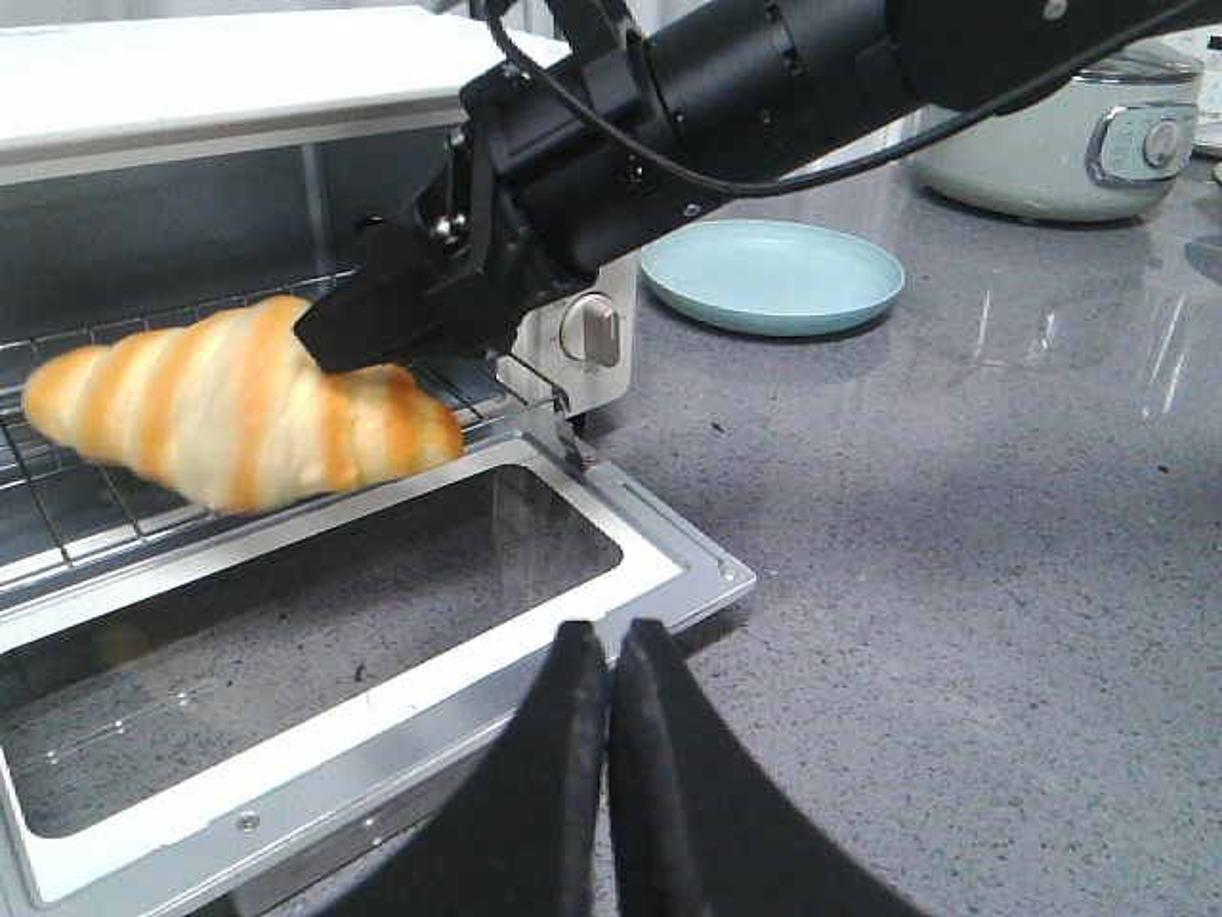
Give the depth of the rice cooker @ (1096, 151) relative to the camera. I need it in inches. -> About 31 in
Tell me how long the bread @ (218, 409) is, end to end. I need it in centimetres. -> About 12 cm
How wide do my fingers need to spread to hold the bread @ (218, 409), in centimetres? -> About 7 cm
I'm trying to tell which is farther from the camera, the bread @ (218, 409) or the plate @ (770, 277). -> The plate
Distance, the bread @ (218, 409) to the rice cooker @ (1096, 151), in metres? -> About 0.76 m
